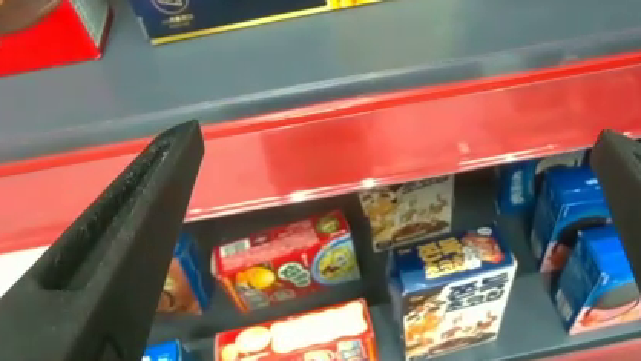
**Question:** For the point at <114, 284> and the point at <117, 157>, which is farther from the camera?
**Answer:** That's the point at <117, 157>.

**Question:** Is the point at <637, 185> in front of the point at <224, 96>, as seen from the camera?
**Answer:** yes

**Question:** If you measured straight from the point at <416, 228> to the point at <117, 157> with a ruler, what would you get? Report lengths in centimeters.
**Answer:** Estimated: 41.7 cm.

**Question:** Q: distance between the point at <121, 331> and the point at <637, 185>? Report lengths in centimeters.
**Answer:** I get 10.1 cm.

